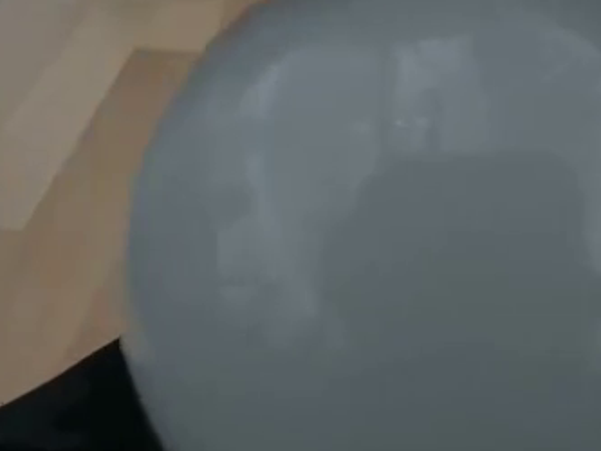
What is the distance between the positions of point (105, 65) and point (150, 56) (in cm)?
2.5

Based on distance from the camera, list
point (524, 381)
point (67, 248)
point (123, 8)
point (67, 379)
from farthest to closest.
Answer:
point (123, 8), point (67, 248), point (67, 379), point (524, 381)

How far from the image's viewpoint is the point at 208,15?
348 mm

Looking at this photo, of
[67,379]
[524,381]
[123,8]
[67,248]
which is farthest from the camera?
[123,8]

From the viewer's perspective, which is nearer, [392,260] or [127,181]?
[392,260]

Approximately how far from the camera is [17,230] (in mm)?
244

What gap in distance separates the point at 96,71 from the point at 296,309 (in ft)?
0.981

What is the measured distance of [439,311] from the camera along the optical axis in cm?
5.1

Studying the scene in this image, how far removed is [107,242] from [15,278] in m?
0.037

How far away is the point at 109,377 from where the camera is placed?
7.2 centimetres

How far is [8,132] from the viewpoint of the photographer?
28.7cm

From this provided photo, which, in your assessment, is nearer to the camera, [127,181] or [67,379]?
[67,379]

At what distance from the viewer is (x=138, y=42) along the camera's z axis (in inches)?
13.10

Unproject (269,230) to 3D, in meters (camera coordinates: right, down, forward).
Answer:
(-0.003, 0.000, 0.054)

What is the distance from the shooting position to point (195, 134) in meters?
0.060

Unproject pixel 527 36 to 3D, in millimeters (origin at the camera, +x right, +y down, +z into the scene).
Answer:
(21, -18, 54)

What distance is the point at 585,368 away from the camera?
51mm

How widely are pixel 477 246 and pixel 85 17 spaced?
36.1 cm

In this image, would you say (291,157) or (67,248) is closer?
(291,157)

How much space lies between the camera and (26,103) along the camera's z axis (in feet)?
0.989

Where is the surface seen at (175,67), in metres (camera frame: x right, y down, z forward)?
(-0.067, -0.085, 0.314)

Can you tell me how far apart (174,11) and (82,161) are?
0.132m
